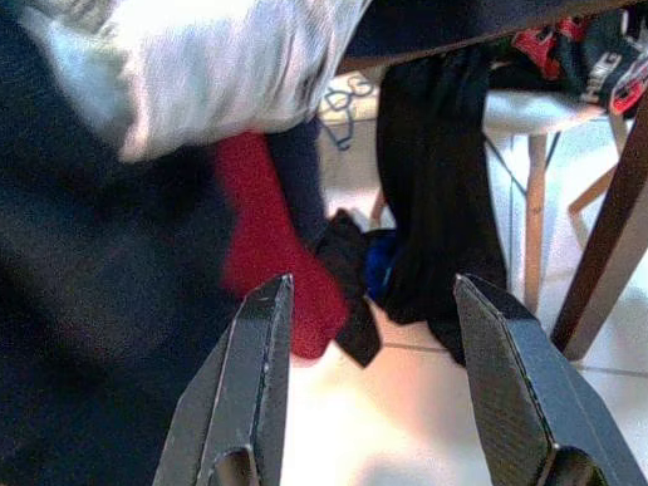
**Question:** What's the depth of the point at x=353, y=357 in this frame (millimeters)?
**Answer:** 854 millimeters.

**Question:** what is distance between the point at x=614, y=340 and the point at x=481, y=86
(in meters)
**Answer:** 0.482 meters.

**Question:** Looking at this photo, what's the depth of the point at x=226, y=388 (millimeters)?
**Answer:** 77 millimeters.

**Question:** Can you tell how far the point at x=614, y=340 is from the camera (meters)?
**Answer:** 0.783 meters.

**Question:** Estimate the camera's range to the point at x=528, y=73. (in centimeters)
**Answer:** 56.4 centimeters.

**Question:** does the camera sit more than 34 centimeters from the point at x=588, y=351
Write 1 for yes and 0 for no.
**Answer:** 1

